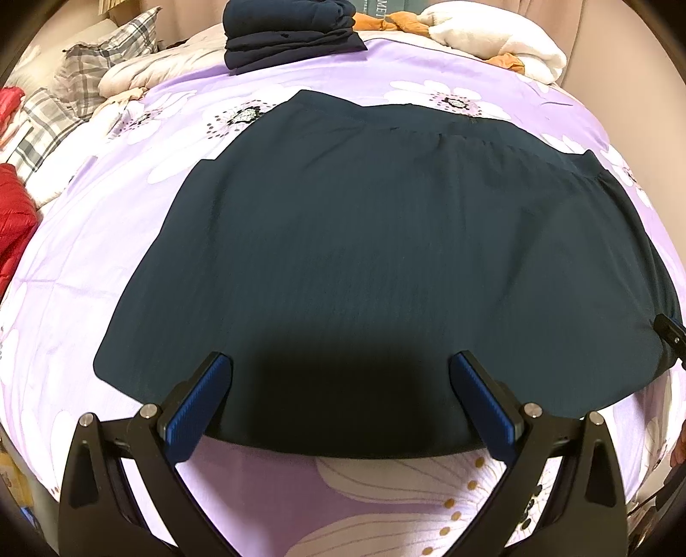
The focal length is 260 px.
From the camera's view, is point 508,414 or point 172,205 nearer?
point 508,414

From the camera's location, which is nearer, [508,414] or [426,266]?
[508,414]

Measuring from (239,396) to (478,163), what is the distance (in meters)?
0.237

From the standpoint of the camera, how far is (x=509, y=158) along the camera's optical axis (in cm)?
19.8

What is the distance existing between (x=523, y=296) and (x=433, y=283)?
5.8 cm

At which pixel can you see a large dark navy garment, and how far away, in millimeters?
(386, 256), 137 millimeters

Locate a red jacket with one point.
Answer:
(13, 210)

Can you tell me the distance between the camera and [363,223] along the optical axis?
0.148m

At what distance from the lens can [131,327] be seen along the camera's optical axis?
105mm

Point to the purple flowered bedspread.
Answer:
(86, 266)

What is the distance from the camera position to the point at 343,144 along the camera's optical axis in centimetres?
19.2

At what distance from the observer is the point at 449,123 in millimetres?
227

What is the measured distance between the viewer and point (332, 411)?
0.331 feet

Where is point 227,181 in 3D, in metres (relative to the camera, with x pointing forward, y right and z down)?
(0.158, -0.078, -0.067)

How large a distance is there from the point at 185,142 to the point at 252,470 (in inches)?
13.63

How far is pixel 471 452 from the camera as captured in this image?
103 millimetres

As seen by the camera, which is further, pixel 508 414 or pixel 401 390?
pixel 401 390

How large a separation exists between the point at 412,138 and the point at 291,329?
19.3cm

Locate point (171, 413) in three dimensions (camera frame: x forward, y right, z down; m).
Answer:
(0.063, -0.055, 0.043)

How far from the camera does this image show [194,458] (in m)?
0.097
